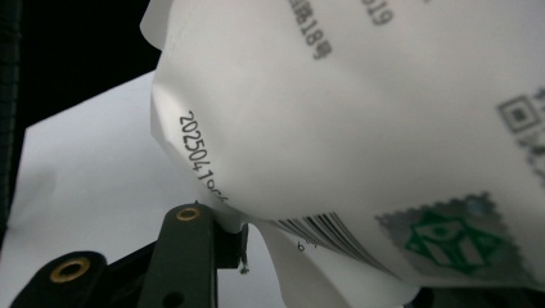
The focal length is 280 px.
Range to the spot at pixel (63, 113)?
0.334 m or so.
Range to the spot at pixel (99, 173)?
0.230 m or so.
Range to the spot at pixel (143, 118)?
0.279 m or so.
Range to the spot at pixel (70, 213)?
0.203 m or so.
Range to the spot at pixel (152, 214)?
0.184 m or so.
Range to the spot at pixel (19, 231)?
0.201 m or so.
